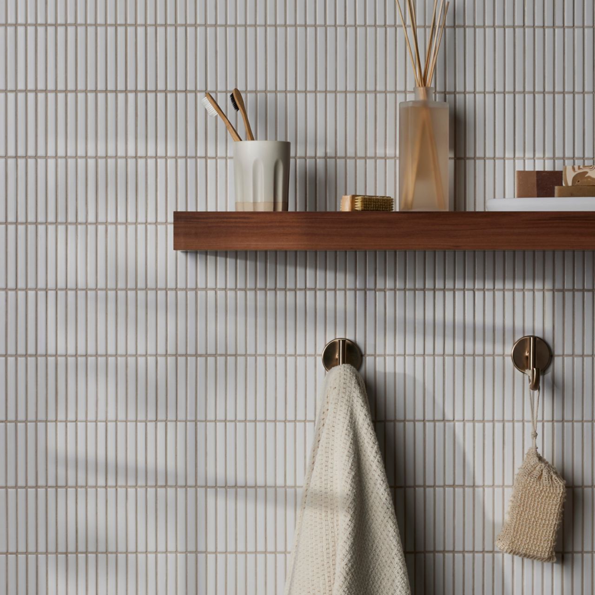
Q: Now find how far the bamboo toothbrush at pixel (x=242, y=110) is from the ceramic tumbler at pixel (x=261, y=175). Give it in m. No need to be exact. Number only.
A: 0.1
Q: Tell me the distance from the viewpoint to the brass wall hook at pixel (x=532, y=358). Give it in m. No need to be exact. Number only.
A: 1.4
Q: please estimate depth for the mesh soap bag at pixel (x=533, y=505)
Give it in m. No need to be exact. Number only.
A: 1.4
